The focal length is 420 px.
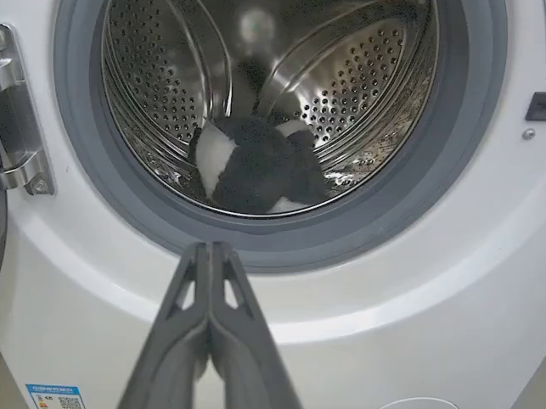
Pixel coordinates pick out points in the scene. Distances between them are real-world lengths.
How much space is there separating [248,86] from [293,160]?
173 mm

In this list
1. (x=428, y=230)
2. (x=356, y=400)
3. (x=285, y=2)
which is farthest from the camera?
(x=285, y=2)

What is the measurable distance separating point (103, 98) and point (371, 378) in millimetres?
409

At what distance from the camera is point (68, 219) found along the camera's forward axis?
14.59 inches

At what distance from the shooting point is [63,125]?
0.327 m

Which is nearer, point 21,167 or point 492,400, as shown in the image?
point 21,167

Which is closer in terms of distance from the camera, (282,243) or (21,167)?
(21,167)

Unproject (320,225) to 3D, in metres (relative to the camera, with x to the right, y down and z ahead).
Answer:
(0.046, 0.022, 0.435)

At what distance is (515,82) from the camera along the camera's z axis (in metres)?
0.334

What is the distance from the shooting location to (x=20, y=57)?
294 millimetres

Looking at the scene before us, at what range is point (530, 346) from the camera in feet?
1.498

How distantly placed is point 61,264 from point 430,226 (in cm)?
34.8

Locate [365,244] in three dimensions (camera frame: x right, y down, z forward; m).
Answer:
(0.083, 0.038, 0.398)

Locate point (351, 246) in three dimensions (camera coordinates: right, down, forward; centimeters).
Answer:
(7.0, 4.0, 39.8)

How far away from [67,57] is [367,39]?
19.60 inches

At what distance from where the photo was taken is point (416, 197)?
1.236 feet

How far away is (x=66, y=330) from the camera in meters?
0.415

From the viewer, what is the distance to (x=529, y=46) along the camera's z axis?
320 mm

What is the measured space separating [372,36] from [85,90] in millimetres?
493

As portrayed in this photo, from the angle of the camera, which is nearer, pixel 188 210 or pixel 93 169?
pixel 93 169

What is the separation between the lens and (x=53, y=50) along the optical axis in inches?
11.73

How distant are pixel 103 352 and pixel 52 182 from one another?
0.681ft

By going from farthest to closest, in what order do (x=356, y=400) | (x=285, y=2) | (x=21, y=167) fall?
1. (x=285, y=2)
2. (x=356, y=400)
3. (x=21, y=167)
